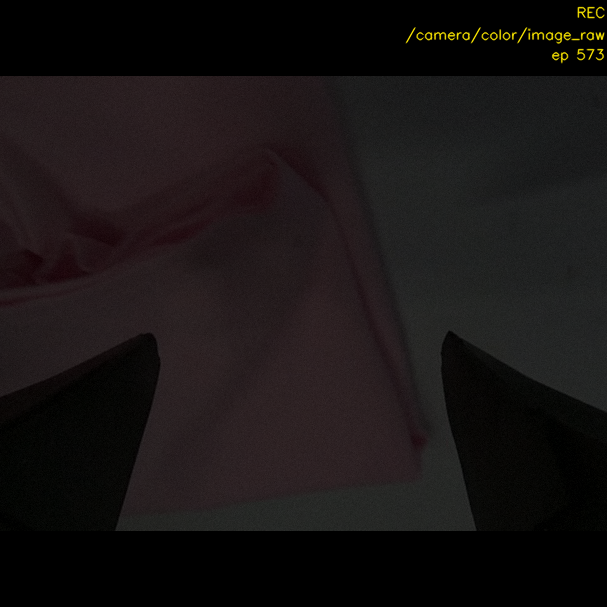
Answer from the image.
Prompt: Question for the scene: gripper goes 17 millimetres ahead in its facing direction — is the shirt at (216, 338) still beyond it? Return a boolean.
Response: True

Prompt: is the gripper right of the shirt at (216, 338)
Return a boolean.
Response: True

